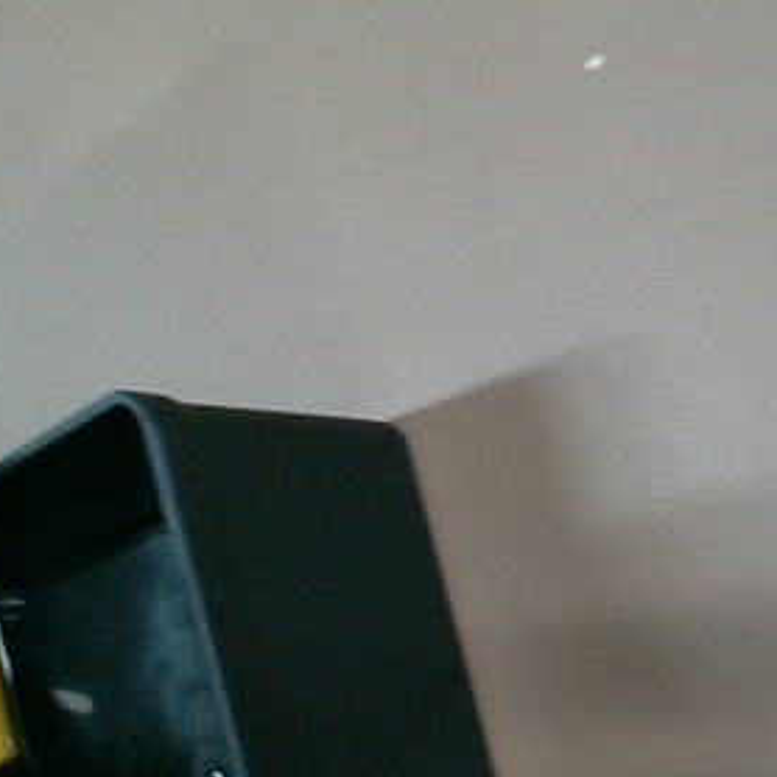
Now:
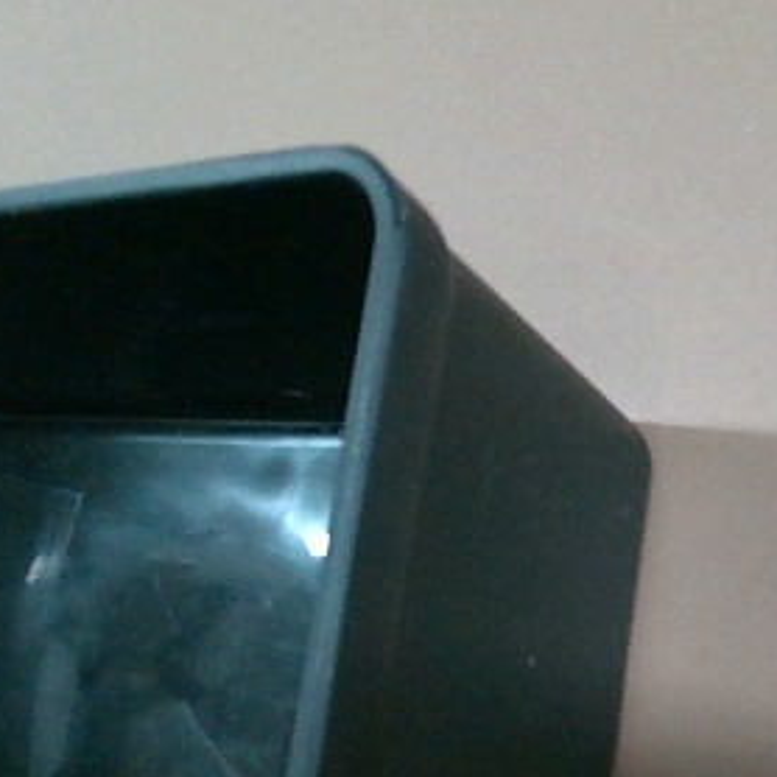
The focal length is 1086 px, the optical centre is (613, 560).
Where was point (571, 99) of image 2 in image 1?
[285, 234]
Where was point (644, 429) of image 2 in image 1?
[393, 422]
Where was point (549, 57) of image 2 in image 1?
[263, 212]
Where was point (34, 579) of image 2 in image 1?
[134, 649]
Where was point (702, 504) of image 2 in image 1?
[441, 451]
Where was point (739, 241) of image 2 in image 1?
[400, 287]
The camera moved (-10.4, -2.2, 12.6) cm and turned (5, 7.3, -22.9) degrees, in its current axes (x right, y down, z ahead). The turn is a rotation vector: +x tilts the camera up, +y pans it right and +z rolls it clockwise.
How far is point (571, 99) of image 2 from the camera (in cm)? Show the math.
Match in image 1: (285, 234)
Lens distortion: small
With the camera's turn undone = (285, 234) rotated by (-5, -7.3, 22.9) degrees = (282, 193)
Parallax in x = 282 - 571 = -289 px
Pixels from centre = 282 - 613 = -331 px
Depth = (focal length * move right - pixels from centre * move ahead) / parallax = (1086 * (-10.4) - (-331) * 12.6) / (-289) = (-11294.4 - (-4170.6)) / (-289) = -7123.8 / (-289) = 24.6 cm
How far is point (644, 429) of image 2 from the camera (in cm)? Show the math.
Match in image 1: (393, 422)
Lens distortion: small
With the camera's turn undone = (393, 422) rotated by (-5, -7.3, 22.9) degrees = (306, 409)
Parallax in x = 306 - 644 = -338 px
Pixels from centre = 306 - 613 = -307 px
Depth = (focal length * move right - pixels from centre * move ahead) / parallax = (1086 * (-10.4) - (-307) * 12.6) / (-338) = (-11294.4 - (-3868.2)) / (-338) = -7426.2 / (-338) = 22.0 cm
